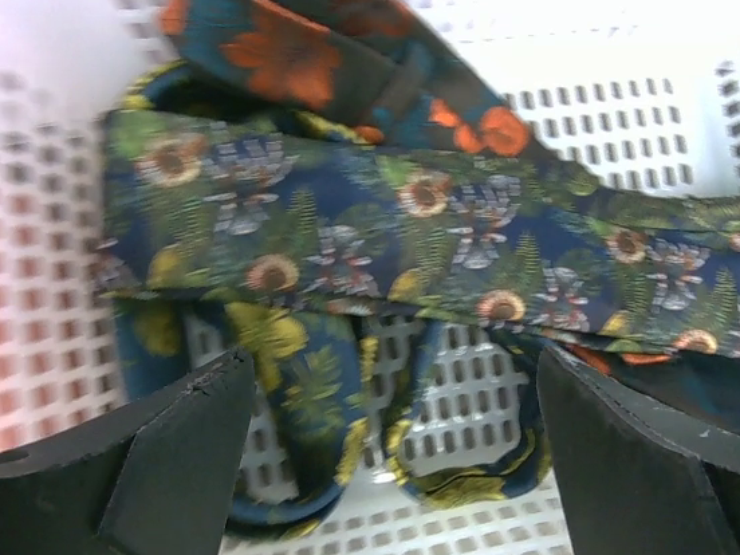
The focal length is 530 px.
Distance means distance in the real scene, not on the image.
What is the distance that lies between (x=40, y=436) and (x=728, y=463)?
0.180 m

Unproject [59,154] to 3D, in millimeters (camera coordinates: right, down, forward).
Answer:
(-110, -44, 190)

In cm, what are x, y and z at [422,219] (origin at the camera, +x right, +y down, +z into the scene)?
(2.0, -2.2, 20.2)

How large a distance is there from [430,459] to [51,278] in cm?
17.0

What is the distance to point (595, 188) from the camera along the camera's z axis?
0.230m

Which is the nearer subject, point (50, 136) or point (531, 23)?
point (50, 136)

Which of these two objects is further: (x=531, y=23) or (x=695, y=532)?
(x=531, y=23)

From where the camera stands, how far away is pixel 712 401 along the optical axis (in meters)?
0.217

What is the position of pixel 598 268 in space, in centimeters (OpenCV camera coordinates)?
(9.5, -0.4, 21.3)

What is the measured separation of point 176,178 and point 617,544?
0.164m

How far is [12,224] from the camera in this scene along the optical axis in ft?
0.549

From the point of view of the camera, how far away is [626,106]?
10.22 inches

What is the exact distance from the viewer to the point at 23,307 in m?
0.166

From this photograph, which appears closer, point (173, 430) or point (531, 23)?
point (173, 430)

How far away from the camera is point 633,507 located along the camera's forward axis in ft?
0.281

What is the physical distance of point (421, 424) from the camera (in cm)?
24.1

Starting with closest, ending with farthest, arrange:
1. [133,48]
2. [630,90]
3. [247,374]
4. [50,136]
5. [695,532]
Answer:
1. [695,532]
2. [247,374]
3. [50,136]
4. [133,48]
5. [630,90]

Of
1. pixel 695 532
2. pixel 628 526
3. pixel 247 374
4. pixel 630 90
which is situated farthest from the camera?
pixel 630 90

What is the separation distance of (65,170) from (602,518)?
0.656ft

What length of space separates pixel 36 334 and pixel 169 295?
4.4 centimetres

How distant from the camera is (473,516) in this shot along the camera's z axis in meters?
0.203

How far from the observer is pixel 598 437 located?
0.100m

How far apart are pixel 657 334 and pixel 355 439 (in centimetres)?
13.3
